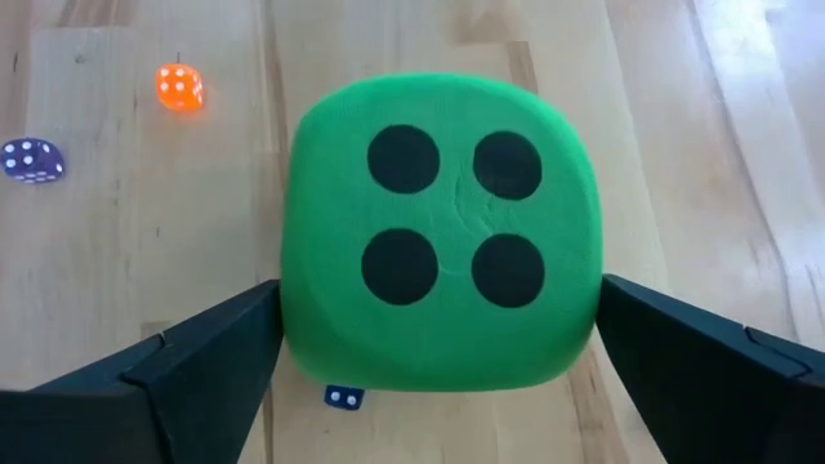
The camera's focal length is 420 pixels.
width of the green die:
7.5 centimeters
